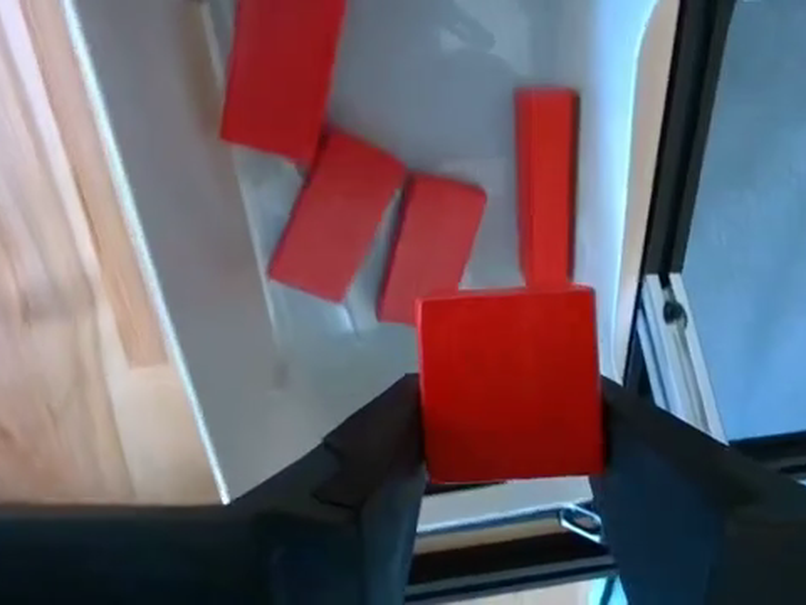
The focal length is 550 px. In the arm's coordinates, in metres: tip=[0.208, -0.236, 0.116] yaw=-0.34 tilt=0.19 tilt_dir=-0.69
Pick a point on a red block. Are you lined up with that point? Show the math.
Red block: pixel (509, 378)
Spot straight below the gripper: (512, 402)
Gap right in the image: about -0.004 m
Gap up in the image: about 0.015 m
Image right, in the arm's axes = (cos(yaw), sin(yaw)) = (cos(-0.34), sin(-0.34)) = (0.943, -0.333)
Image up, in the arm's axes = (-sin(yaw), cos(yaw)) = (0.333, 0.943)
Move = gap right * image right + gap up * image up = -0.004 * (0.943, -0.333) + 0.015 * (0.333, 0.943) = (0.001, 0.015) m
Target = tip + move = (0.208, -0.236) + (0.001, 0.015) = (0.209, -0.221) m
Length of the move = sqrt(0.001^2 + 0.015^2) = 0.015 m
Lined up (within 0.02 m)? 0.015 < 0.02, so yes
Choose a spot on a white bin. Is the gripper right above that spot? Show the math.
White bin: pixel (158, 252)
Spot straight below the gripper: (512, 402)
Gap right in the image: about -0.078 m
Gap up in the image: about 0.020 m
Image right, in the arm's axes = (cos(yaw), sin(yaw)) = (cos(-0.34), sin(-0.34)) = (0.943, -0.333)
Image up, in the arm's axes = (-sin(yaw), cos(yaw)) = (0.333, 0.943)
Move = gap right * image right + gap up * image up = -0.078 * (0.943, -0.333) + 0.020 * (0.333, 0.943) = (-0.067, 0.045) m
Target = tip + move = (0.208, -0.236) + (-0.067, 0.045) = (0.141, -0.191) m
Length of the move = sqrt((-0.067)^2 + 0.045^2) = 0.081 m
Lined up (within 0.02 m)? 0.081 >= 0.02, so no
